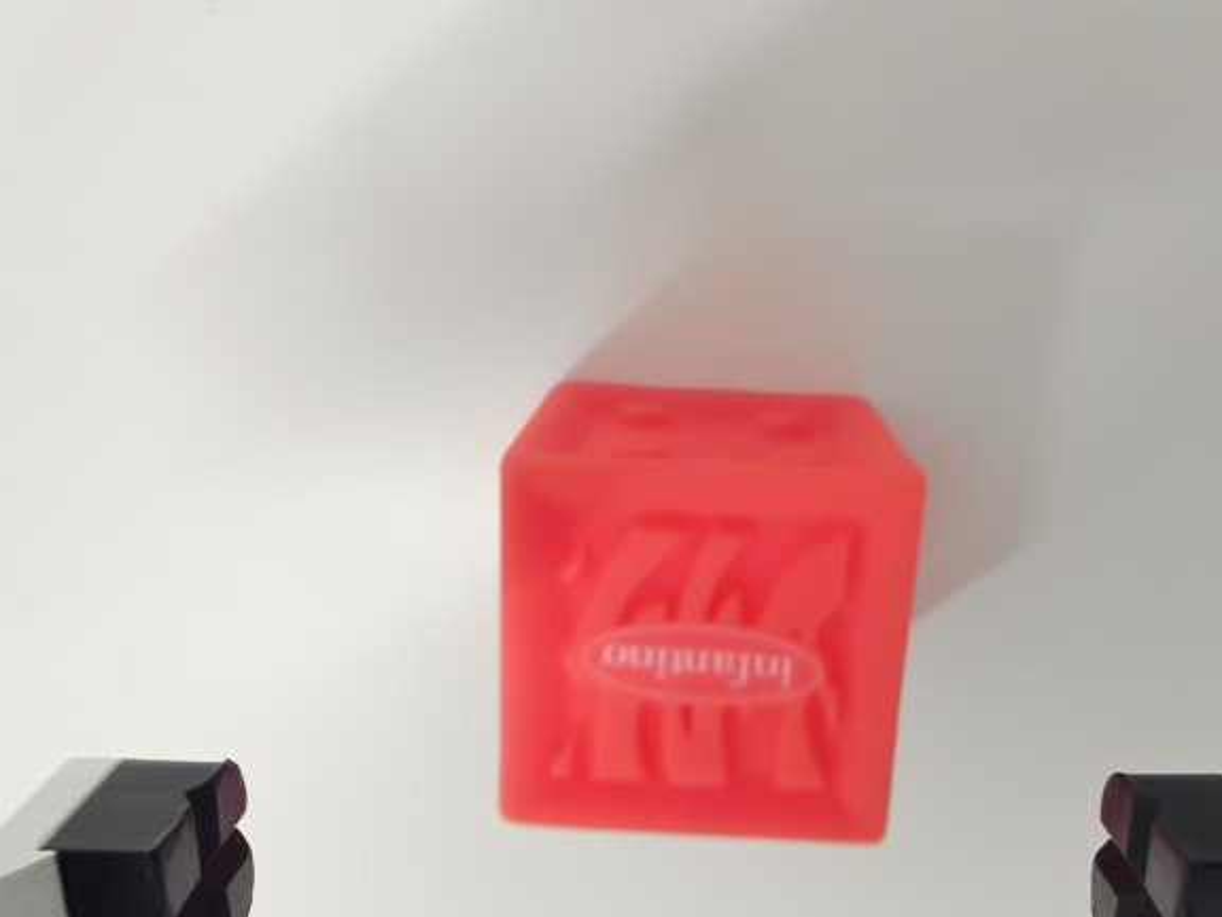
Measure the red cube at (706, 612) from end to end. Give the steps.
Physical size ≈ 6.8 cm
Edge pixels: (695, 830), (718, 391)
Apparent size = √((718 − 695)² + (830 − 391)²) = 440 px
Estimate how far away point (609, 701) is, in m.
0.143
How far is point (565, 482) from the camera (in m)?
0.135
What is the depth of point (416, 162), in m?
0.169
